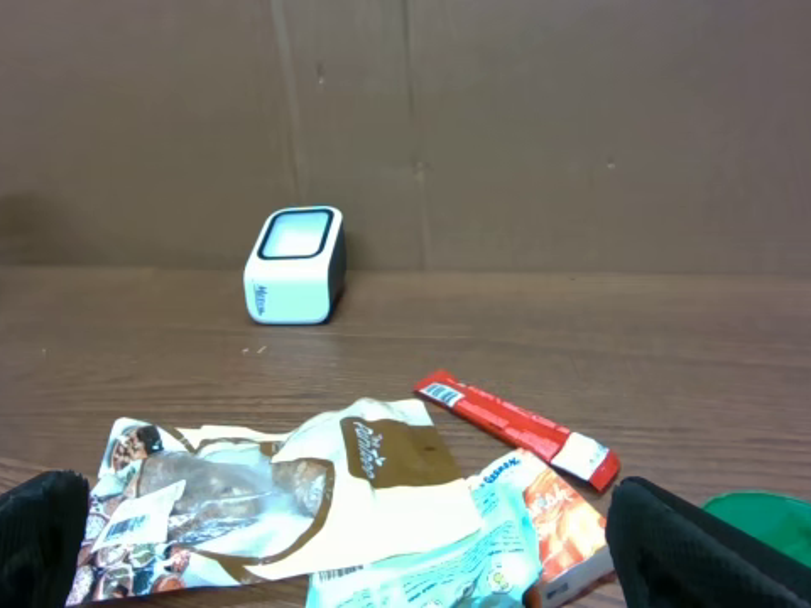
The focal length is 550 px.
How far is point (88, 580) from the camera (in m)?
0.275
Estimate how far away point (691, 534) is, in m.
0.072
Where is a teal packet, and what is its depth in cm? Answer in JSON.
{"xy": [478, 573], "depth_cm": 24.0}
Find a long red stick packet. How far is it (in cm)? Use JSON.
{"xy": [561, 446], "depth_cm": 34.4}
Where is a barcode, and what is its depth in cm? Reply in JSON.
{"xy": [438, 390], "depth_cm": 42.3}
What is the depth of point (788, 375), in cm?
39.6
